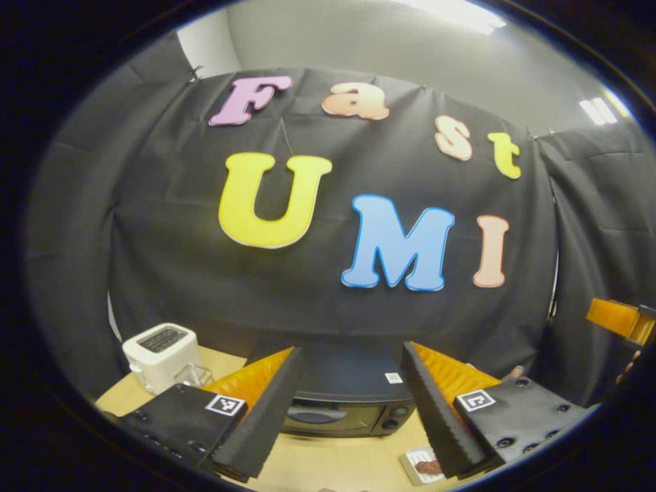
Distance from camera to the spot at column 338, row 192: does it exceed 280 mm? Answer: yes
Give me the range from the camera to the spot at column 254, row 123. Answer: 623 mm
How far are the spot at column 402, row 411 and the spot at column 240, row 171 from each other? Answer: 829 mm
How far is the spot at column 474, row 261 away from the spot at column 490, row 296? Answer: 206 mm
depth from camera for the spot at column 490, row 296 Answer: 683 mm
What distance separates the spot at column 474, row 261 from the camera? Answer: 679 mm
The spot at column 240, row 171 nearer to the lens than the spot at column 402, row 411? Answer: no
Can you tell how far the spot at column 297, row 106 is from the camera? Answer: 629 mm
